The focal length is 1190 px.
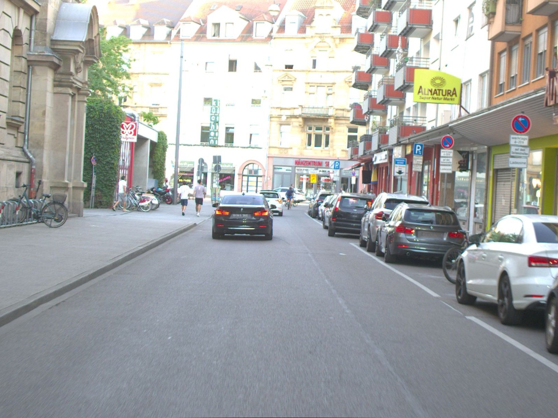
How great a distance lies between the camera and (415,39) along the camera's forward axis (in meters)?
67.5

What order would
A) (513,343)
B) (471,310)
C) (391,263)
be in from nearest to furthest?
(513,343), (471,310), (391,263)

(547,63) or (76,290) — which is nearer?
(76,290)

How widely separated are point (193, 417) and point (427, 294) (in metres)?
10.9

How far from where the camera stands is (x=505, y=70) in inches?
1639

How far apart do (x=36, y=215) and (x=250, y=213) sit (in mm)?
6097

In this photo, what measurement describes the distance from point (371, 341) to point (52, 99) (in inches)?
1079

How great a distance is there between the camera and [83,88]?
129 feet

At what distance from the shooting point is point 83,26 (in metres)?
39.5

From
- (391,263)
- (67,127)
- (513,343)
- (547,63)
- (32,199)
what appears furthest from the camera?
(67,127)

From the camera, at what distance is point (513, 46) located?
40.6 m

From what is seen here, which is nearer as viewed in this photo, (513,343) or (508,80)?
(513,343)

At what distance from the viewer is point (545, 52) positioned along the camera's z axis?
35252 mm

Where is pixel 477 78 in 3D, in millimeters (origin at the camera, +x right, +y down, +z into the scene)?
(8007, -5220, 48208)

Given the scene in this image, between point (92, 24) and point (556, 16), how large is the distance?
15118 mm

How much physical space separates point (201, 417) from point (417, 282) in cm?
1331

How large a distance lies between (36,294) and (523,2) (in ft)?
85.3

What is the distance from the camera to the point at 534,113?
31.0m

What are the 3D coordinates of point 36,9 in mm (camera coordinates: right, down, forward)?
(-7405, -6068, 36427)

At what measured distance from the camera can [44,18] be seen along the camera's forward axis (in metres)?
37.8

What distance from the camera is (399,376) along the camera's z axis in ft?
32.7

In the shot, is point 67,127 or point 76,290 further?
point 67,127

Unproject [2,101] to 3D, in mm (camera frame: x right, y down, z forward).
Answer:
(-7792, -3017, 33568)
